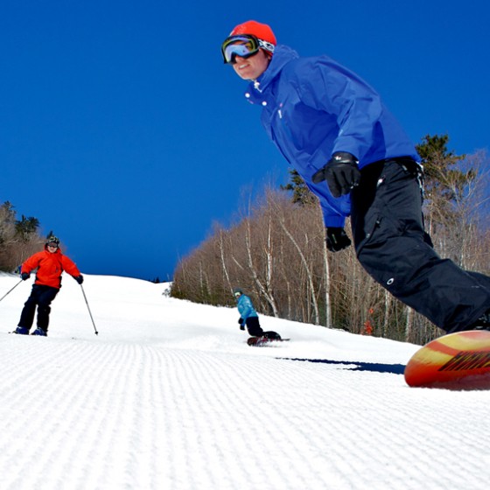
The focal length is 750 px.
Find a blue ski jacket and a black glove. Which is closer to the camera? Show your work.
Blue ski jacket: pixel (324, 120), depth ≈ 323.9 cm
Black glove: pixel (339, 173), depth ≈ 281.8 cm
Compare the depths: 281.8 < 323.9
Closer: black glove
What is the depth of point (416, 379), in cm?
259.0
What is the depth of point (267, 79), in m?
3.308
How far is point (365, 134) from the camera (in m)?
2.925
